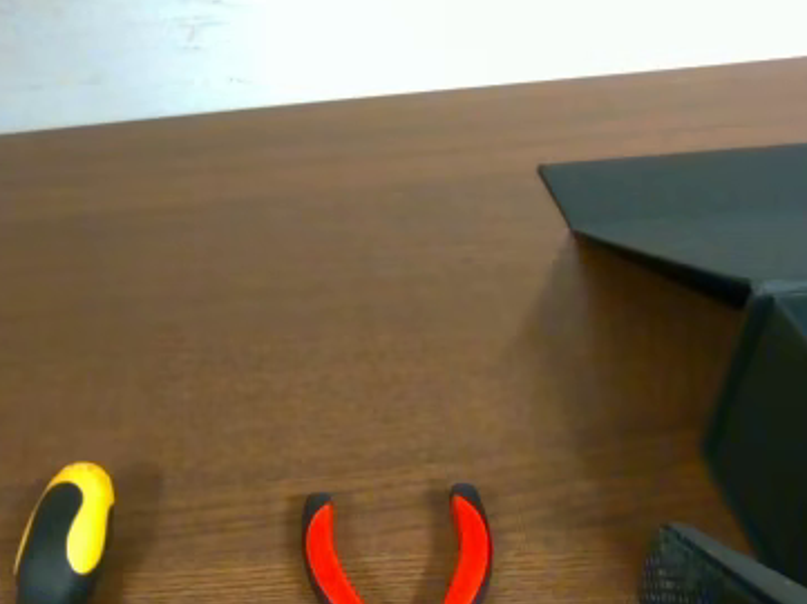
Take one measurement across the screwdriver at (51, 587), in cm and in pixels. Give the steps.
Physical size: about 2.4 cm
Opposite edges: (17, 579), (89, 597)
Apparent size = sqrt((89 - 17)^2 + (597 - 579)^2) = 74 px
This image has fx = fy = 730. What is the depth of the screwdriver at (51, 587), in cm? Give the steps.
Distance = focal length * physical size / apparent size = 730 * 2.4 / 74 = 23.7 cm
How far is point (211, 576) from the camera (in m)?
0.269
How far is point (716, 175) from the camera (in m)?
0.460
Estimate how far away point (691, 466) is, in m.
0.288
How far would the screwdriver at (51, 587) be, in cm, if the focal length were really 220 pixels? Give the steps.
Distance = focal length * physical size / apparent size = 220 * 2.4 / 74 = 7.1 cm
